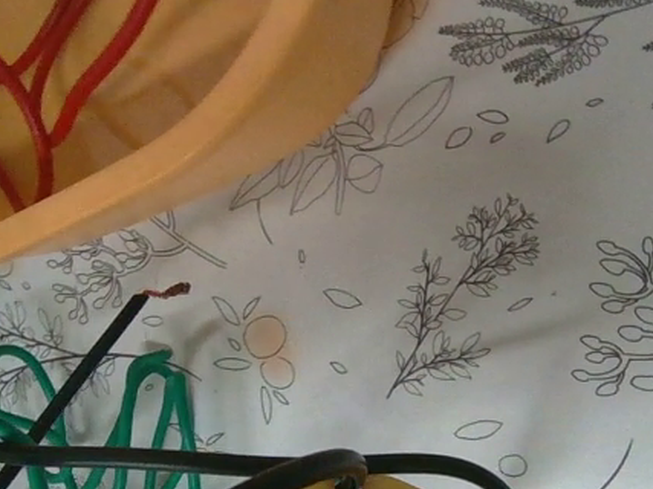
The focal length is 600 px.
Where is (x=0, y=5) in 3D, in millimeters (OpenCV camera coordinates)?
(-95, -70, 180)

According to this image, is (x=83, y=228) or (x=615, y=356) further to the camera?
(x=615, y=356)

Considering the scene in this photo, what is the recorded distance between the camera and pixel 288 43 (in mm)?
81

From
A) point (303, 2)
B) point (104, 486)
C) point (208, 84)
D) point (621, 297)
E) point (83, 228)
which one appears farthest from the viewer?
point (104, 486)

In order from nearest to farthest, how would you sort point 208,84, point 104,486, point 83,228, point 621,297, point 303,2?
point 303,2
point 83,228
point 621,297
point 208,84
point 104,486

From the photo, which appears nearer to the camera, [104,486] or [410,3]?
[410,3]

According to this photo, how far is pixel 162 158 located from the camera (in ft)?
0.29

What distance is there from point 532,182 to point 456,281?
0.03 m

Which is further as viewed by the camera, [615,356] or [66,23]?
[66,23]

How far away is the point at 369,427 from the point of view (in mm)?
147

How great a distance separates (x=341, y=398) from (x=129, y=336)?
6.6 centimetres

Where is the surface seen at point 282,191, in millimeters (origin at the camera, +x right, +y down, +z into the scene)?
(-11, -13, 153)

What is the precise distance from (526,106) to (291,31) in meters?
0.07

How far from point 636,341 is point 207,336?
0.11 metres

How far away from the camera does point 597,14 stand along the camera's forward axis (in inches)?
4.95

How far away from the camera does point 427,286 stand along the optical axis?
141 mm

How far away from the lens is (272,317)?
156mm

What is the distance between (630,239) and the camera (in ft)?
0.41

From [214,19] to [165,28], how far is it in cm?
1.5

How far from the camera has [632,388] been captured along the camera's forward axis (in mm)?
125

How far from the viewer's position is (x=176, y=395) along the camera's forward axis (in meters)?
0.16

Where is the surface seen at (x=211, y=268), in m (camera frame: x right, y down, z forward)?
(-0.031, 0.007, 0.162)

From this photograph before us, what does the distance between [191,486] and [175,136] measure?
115mm
